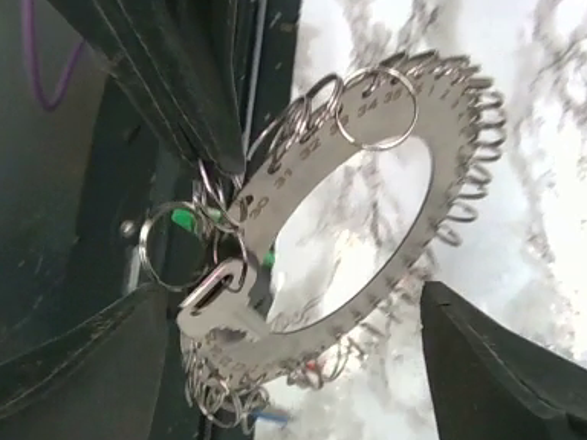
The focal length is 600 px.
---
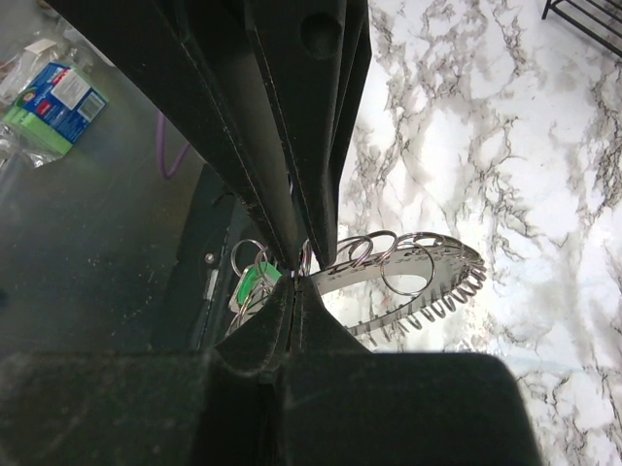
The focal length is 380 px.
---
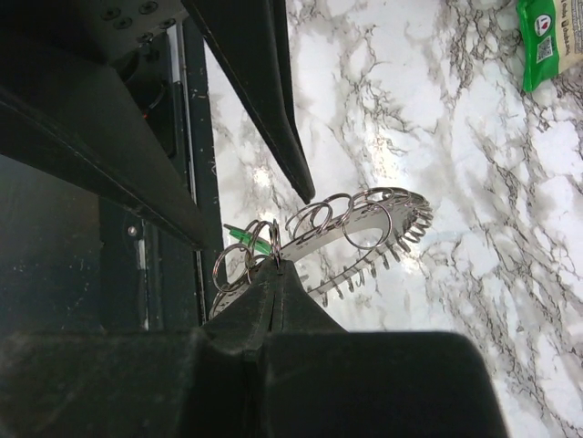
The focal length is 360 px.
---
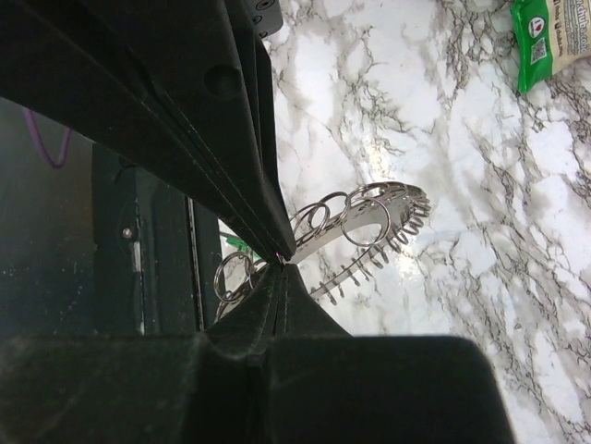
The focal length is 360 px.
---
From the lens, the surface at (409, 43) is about 16.6 in away.
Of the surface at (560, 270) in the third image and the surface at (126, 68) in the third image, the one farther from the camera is the surface at (126, 68) in the third image.
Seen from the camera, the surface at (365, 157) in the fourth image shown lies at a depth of 15.7 in.
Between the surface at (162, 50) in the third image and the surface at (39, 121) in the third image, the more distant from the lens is the surface at (162, 50) in the third image.
